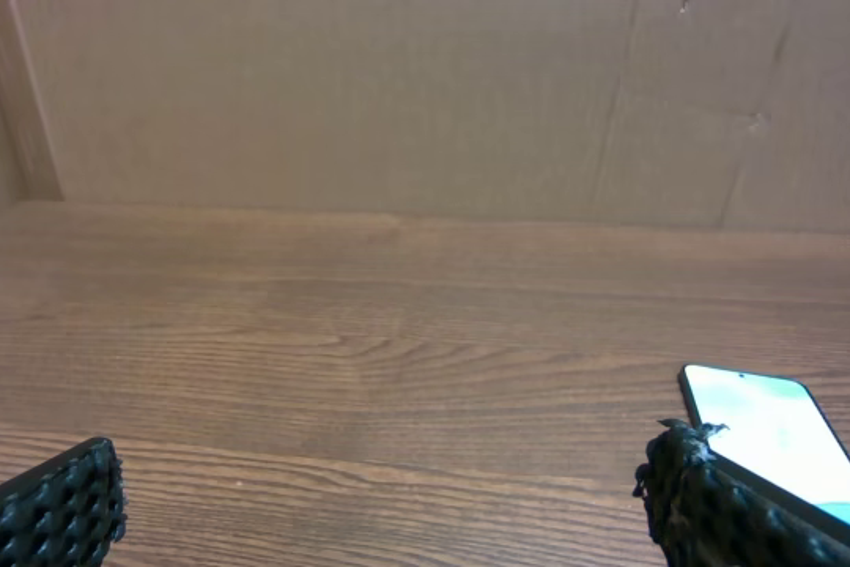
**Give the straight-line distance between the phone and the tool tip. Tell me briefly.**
32.3 cm away.

